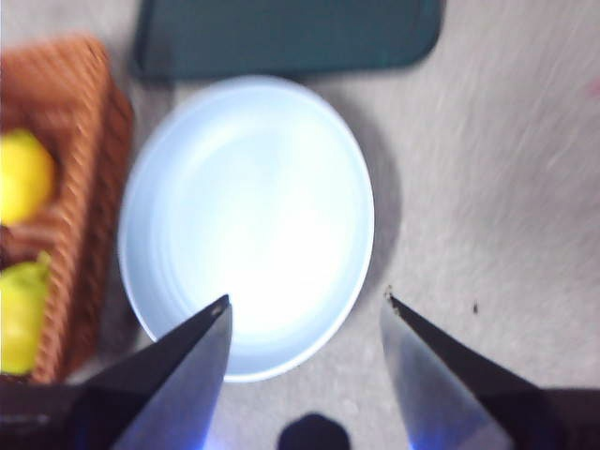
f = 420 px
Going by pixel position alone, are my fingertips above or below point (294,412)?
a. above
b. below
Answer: a
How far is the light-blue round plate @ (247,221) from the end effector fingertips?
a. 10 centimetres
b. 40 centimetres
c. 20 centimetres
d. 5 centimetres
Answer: c
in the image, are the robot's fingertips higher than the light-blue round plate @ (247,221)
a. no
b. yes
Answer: a
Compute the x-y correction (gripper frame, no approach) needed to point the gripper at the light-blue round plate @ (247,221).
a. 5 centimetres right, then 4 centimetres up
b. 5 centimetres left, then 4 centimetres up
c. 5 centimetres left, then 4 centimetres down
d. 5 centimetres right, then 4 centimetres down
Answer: c
